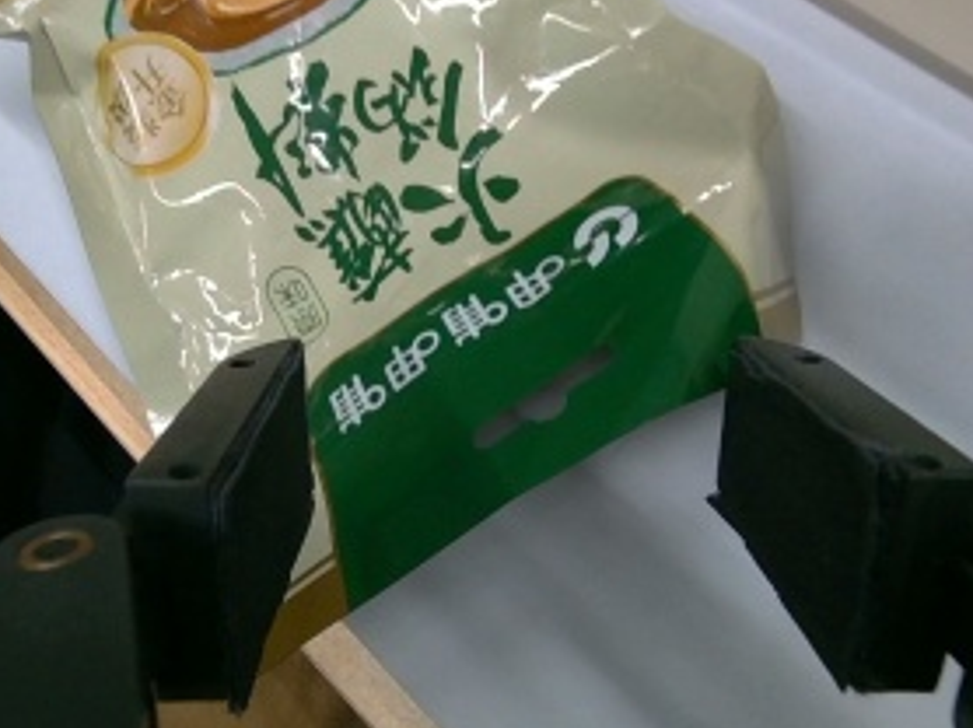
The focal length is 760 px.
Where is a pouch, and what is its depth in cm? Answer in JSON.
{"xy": [414, 215], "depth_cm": 15.5}
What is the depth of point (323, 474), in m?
0.135
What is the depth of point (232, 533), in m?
0.070
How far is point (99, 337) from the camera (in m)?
0.164
